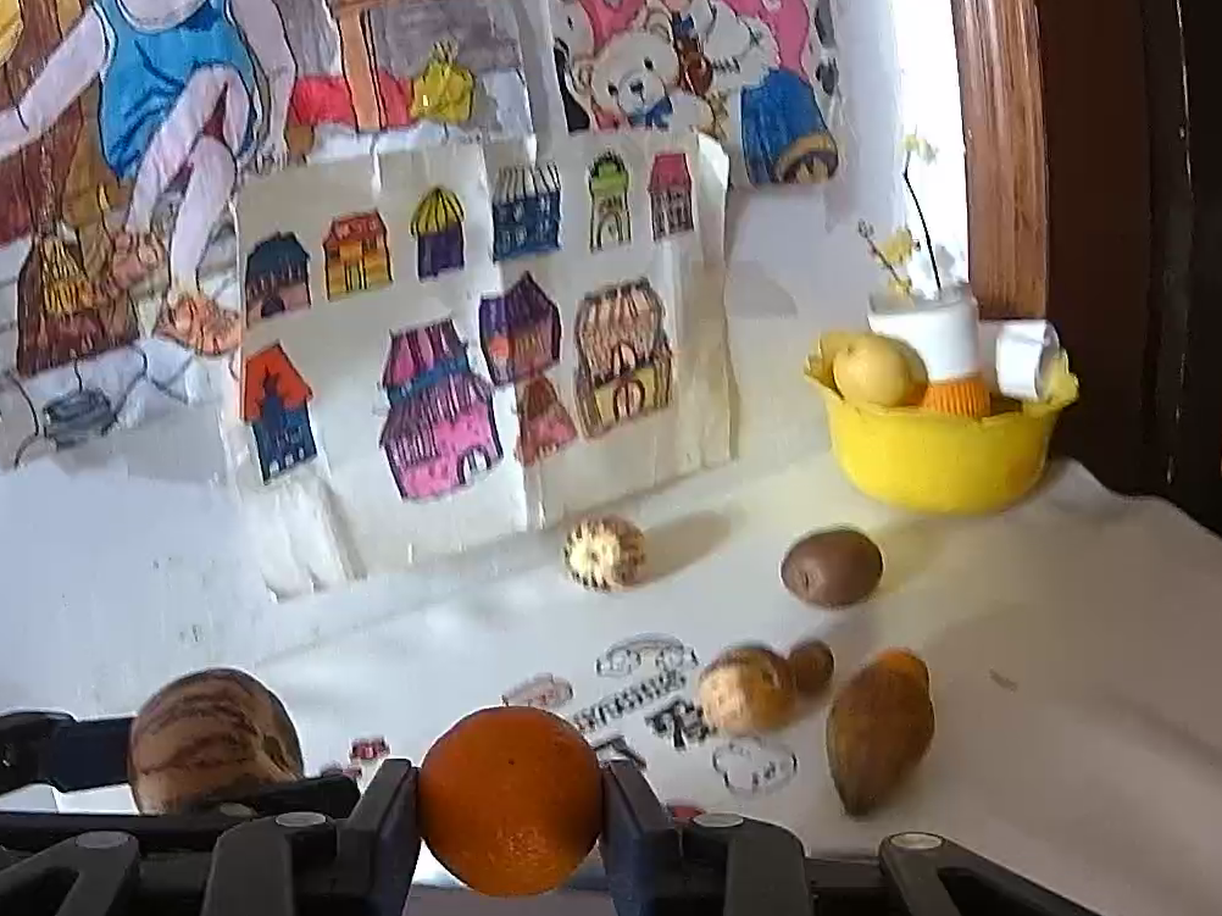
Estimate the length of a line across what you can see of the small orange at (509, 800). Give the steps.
Real size ≈ 2.9 cm
Opposite edges: (509, 708), (509, 895)
Size in pixels = 895 - 708 = 187 px
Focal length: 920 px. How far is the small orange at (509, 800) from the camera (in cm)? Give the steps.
Depth = focal length · real size / size in pixels = 920 · 2.9 / 187 = 14.3 cm
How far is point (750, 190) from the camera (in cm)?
62.3
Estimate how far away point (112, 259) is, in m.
0.45
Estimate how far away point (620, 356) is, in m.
0.62
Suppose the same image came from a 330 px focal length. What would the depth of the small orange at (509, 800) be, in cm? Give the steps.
Depth = focal length · real size / size in pixels = 330 · 2.9 / 187 = 5.1 cm
